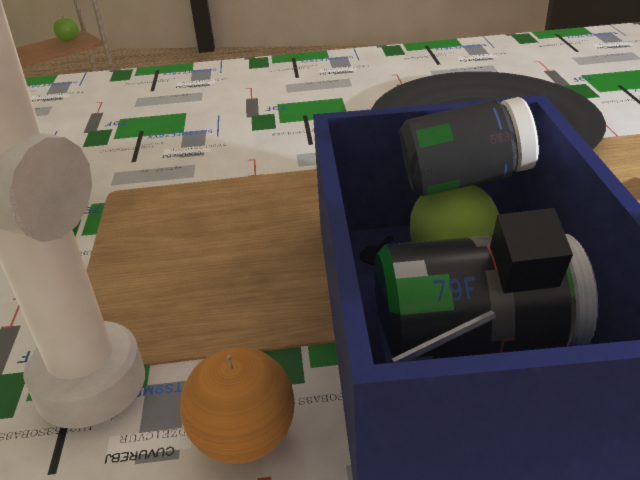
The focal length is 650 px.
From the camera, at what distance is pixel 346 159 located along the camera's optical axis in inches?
22.25

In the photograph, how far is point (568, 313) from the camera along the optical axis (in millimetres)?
415

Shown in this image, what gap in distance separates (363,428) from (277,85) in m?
0.671

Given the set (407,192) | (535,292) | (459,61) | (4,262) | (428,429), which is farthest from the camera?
(459,61)

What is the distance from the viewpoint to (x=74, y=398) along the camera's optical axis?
425 mm

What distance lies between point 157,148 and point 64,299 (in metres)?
0.409

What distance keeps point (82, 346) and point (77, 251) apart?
0.066 m

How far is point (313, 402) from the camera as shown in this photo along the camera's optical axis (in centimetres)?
45.5

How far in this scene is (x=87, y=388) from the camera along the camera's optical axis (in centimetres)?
42.7

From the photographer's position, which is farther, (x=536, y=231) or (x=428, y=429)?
(x=536, y=231)

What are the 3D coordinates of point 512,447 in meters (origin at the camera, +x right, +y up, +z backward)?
(0.103, -0.111, -0.346)

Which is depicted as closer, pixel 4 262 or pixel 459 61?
pixel 4 262

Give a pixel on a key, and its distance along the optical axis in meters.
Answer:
[371, 251], 0.578 meters

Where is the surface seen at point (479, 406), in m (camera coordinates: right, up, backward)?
(0.080, -0.084, -0.324)

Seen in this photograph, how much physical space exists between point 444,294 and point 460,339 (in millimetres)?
32

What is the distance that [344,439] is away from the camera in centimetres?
42.8

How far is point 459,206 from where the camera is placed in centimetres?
50.2

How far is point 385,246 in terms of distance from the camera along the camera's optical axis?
0.449m
